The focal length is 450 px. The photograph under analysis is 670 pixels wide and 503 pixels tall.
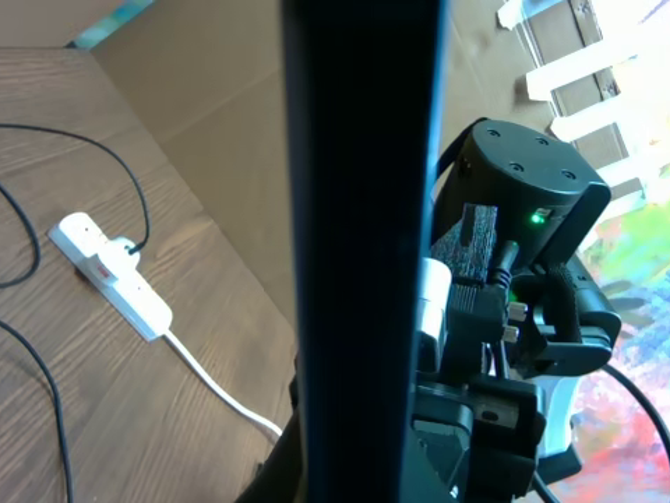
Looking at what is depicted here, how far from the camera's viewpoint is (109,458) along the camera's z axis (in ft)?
1.754

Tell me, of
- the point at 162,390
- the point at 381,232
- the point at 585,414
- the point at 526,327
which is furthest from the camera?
the point at 585,414

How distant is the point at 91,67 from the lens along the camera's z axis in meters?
0.872

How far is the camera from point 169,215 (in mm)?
873

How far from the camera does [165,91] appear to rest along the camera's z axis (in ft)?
3.039

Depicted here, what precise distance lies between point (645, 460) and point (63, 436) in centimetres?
145.2

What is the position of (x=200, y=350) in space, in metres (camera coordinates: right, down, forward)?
(-0.224, 0.165, 0.767)

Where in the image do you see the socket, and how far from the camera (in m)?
(113, 268), 0.608 m

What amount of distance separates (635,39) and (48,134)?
1040mm

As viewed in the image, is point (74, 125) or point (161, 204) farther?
point (161, 204)

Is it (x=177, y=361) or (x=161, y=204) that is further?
(x=161, y=204)

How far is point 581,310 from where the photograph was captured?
0.799 feet

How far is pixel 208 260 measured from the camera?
91.8 centimetres

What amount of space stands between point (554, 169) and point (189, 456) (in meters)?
0.626

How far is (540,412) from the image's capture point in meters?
0.167

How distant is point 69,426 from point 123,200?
1.274ft

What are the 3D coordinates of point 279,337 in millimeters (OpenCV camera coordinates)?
(-123, 194, 1030)

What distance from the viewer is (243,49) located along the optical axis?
2.922 ft
